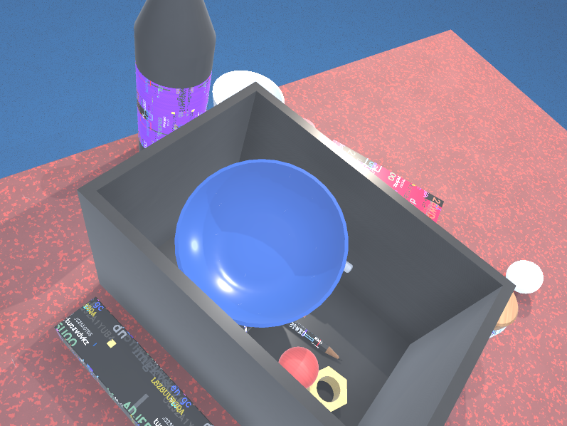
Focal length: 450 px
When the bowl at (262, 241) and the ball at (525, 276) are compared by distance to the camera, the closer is the bowl.
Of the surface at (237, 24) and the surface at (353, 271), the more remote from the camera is the surface at (237, 24).
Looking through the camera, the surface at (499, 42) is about 248.2 centimetres away.
